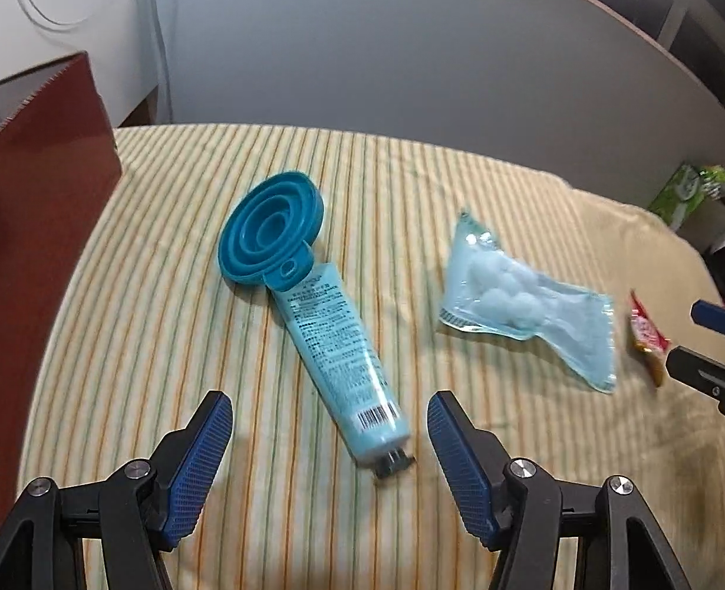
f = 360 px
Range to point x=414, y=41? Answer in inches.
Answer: The camera is 18.5 inches from point x=414, y=41.
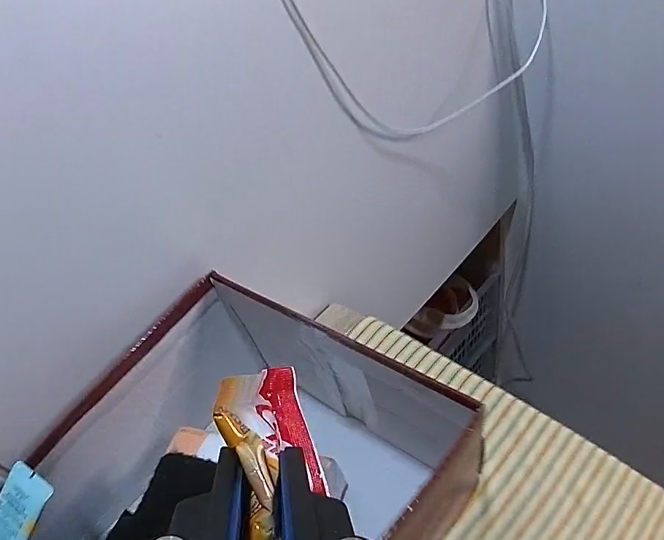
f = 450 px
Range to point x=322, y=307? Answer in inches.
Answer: The camera is 14.5 inches from point x=322, y=307.
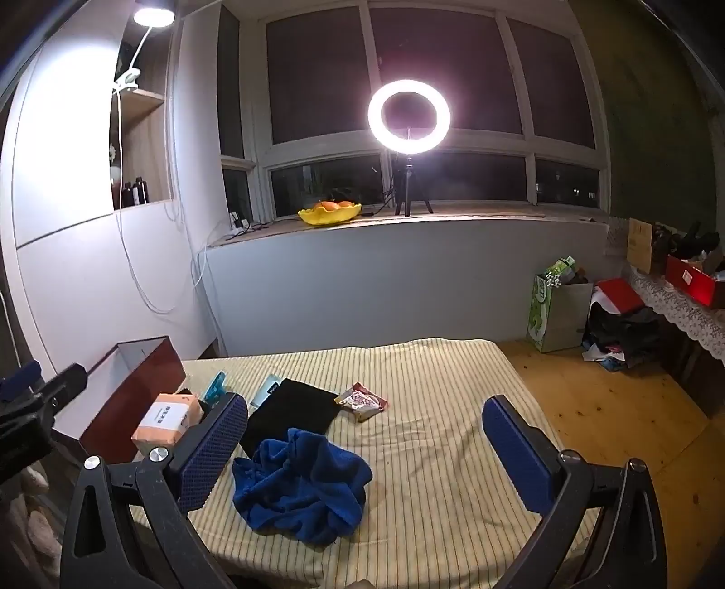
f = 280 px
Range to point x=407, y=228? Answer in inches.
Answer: The camera is 30.6 inches from point x=407, y=228.
